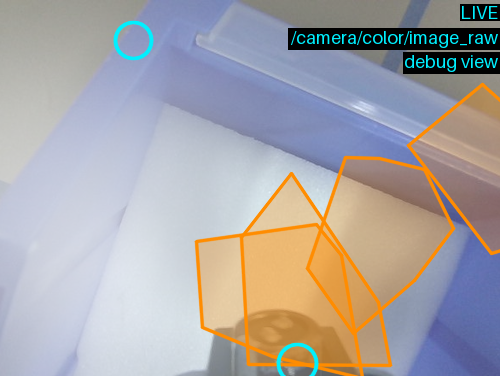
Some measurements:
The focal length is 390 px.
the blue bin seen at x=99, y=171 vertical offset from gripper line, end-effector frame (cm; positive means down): -7.3
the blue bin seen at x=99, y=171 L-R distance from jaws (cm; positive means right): -6.5
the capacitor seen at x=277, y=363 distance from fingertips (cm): 4.2
